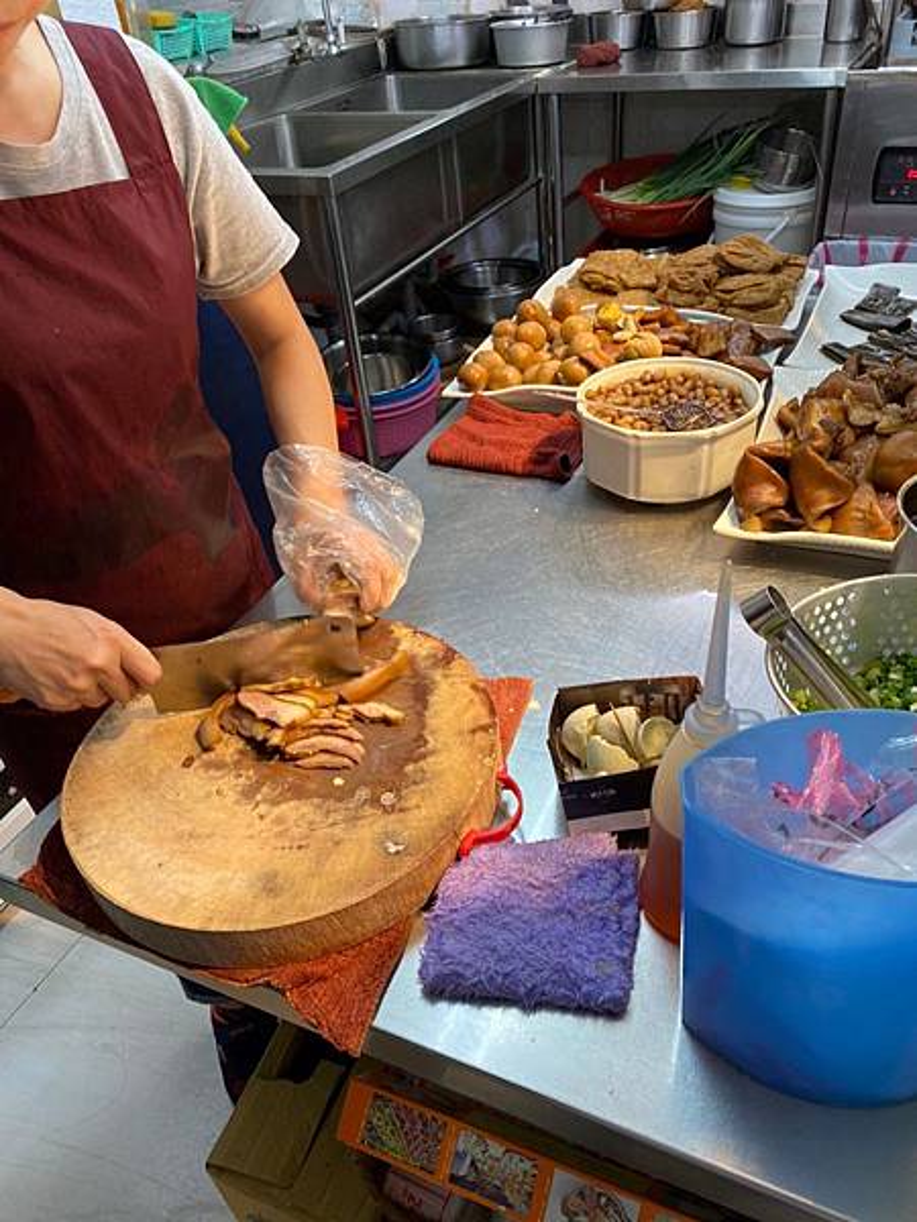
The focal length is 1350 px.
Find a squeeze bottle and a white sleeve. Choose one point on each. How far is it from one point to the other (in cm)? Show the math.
Squeeze bottle: at (673, 760), depth: about 91.0 cm
White sleeve: at (217, 190), depth: about 119.4 cm
Offset in the image plane: about 59.3 cm
Depth offset = 119.4 - 91.0 = 28.4 cm
Total distance = sqrt(offset in the image plane^2 + depth offset^2) = sqrt(59.3^2 + 28.4^2) = 65.7 cm
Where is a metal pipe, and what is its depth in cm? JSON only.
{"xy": [351, 328], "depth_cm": 214.3}
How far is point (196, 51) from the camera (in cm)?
253.0
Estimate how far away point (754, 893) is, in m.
0.812
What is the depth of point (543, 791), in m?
1.068
